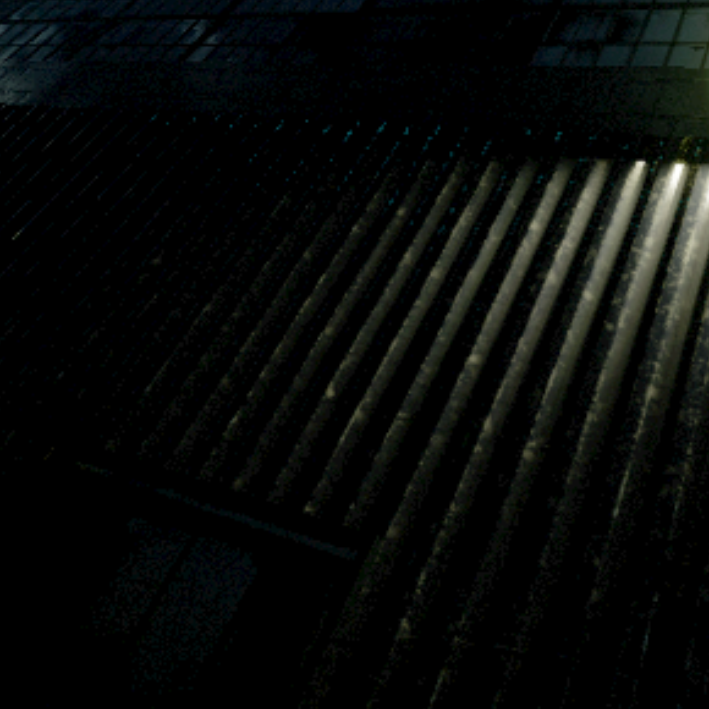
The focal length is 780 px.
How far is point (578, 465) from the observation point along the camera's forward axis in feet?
8.22

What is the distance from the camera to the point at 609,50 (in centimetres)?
387

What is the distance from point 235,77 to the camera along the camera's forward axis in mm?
4845

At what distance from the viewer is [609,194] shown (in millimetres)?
3087

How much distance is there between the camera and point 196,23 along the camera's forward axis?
5.88 metres

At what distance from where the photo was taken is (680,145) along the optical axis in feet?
10.1

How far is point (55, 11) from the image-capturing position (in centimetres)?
703

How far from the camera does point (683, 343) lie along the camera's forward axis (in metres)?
2.57

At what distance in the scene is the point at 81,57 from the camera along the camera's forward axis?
20.3ft

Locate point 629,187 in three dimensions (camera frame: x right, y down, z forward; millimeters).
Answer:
(1147, -681, 3066)
